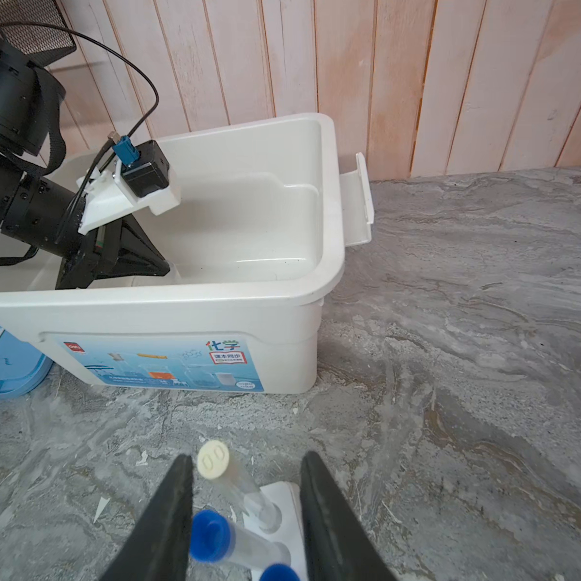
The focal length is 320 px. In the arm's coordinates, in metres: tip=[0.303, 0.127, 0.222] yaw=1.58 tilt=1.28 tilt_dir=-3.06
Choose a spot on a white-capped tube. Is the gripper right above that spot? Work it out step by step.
White-capped tube: pixel (213, 460)
Where the gripper would land: (307, 571)
Offset right in the image ≈ -0.022 m
Offset up in the image ≈ 0.018 m
Image right, in the arm's axes = (cos(yaw), sin(yaw)) = (cos(1.58), sin(1.58)) = (-0.009, 1.000)
Image up, in the arm's axes = (-sin(yaw), cos(yaw)) = (-1.000, -0.009)
Move = offset right × image right + offset up × image up = -0.022 × (-0.009, 1.000) + 0.018 × (-1.000, -0.009) = (-0.018, -0.022) m
Target = tip + move = (0.303, 0.127) + (-0.018, -0.022) = (0.285, 0.105) m
Length of the move = √((-0.018)² + (-0.022)²) = 0.028 m
Lined up (within 0.02 m)? 0.028 ≥ 0.02, so no
